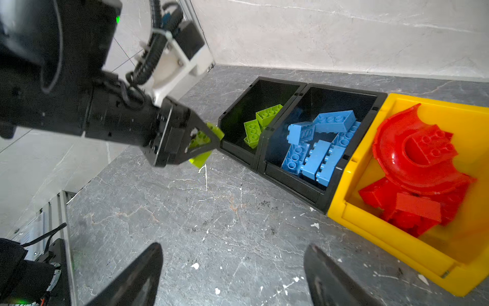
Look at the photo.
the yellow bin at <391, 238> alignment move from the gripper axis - right: 17.2 cm, down: 7.2 cm
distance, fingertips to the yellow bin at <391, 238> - 19.6 cm
